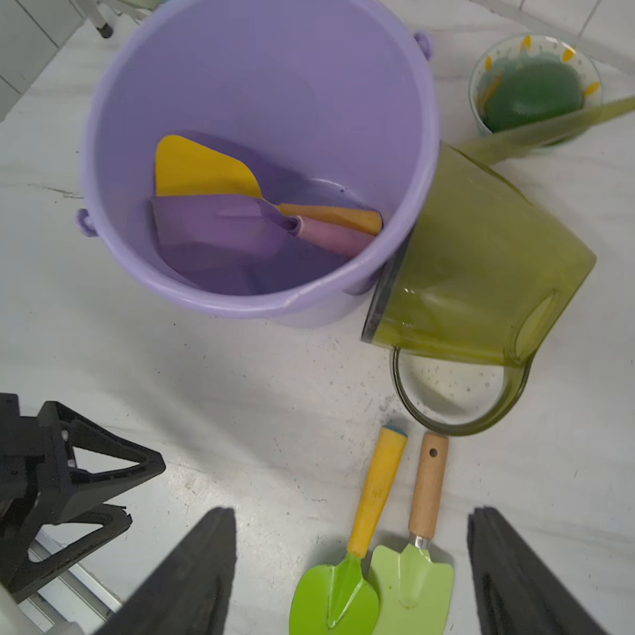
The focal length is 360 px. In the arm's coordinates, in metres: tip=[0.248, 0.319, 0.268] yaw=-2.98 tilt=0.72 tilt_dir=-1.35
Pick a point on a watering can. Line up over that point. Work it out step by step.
Watering can: at (482, 266)
Going straight down, the gripper lands at: (368, 451)
Gap right in the picture ~ 0.087 m
Gap up in the picture ~ 0.131 m
Picture right, in the arm's axes = (cos(yaw), sin(yaw)) = (cos(-2.98), sin(-2.98)) = (-0.987, -0.161)
Picture up, in the arm's axes = (-sin(yaw), cos(yaw)) = (0.161, -0.987)
Move = gap right * picture right + gap up * picture up = 0.087 * (-0.987, -0.161) + 0.131 * (0.161, -0.987) = (-0.065, -0.143) m
Goal = tip + move = (0.248, 0.319) + (-0.065, -0.143) = (0.183, 0.176) m
Distance to move = sqrt((-0.065)**2 + (-0.143)**2) = 0.157 m
Lined up before the move (within 0.02 m)? 0.157 >= 0.02, so no
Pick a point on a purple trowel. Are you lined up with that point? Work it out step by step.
Purple trowel: at (215, 225)
Going straight down, the gripper lands at: (368, 451)
Gap right in the picture ~ -0.103 m
Gap up in the picture ~ 0.147 m
Picture right, in the arm's axes = (cos(yaw), sin(yaw)) = (cos(-2.98), sin(-2.98)) = (-0.987, -0.161)
Picture up, in the arm's axes = (-sin(yaw), cos(yaw)) = (0.161, -0.987)
Move = gap right * picture right + gap up * picture up = -0.103 * (-0.987, -0.161) + 0.147 * (0.161, -0.987) = (0.125, -0.129) m
Goal = tip + move = (0.248, 0.319) + (0.125, -0.129) = (0.373, 0.190) m
Distance to move = sqrt(0.125**2 + (-0.129)**2) = 0.180 m
Lined up (within 0.02 m)? 0.180 >= 0.02, so no
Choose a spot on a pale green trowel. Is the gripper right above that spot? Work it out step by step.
Pale green trowel: at (426, 491)
Going straight down, the gripper lands at: (368, 451)
Gap right in the picture ~ 0.050 m
Gap up in the picture ~ -0.027 m
Picture right, in the arm's axes = (cos(yaw), sin(yaw)) = (cos(-2.98), sin(-2.98)) = (-0.987, -0.161)
Picture up, in the arm's axes = (-sin(yaw), cos(yaw)) = (0.161, -0.987)
Move = gap right * picture right + gap up * picture up = 0.050 * (-0.987, -0.161) + (-0.027) * (0.161, -0.987) = (-0.054, 0.019) m
Goal = tip + move = (0.248, 0.319) + (-0.054, 0.019) = (0.194, 0.338) m
Distance to move = sqrt((-0.054)**2 + 0.019**2) = 0.057 m
Lined up (within 0.02 m)? 0.057 >= 0.02, so no
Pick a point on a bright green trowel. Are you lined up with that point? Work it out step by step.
Bright green trowel: at (376, 491)
Going straight down, the gripper lands at: (368, 451)
Gap right in the picture ~ 0.008 m
Gap up in the picture ~ -0.028 m
Picture right, in the arm's axes = (cos(yaw), sin(yaw)) = (cos(-2.98), sin(-2.98)) = (-0.987, -0.161)
Picture up, in the arm's axes = (-sin(yaw), cos(yaw)) = (0.161, -0.987)
Move = gap right * picture right + gap up * picture up = 0.008 * (-0.987, -0.161) + (-0.028) * (0.161, -0.987) = (-0.012, 0.026) m
Goal = tip + move = (0.248, 0.319) + (-0.012, 0.026) = (0.236, 0.345) m
Distance to move = sqrt((-0.012)**2 + 0.026**2) = 0.029 m
Lined up (within 0.02 m)? 0.029 >= 0.02, so no
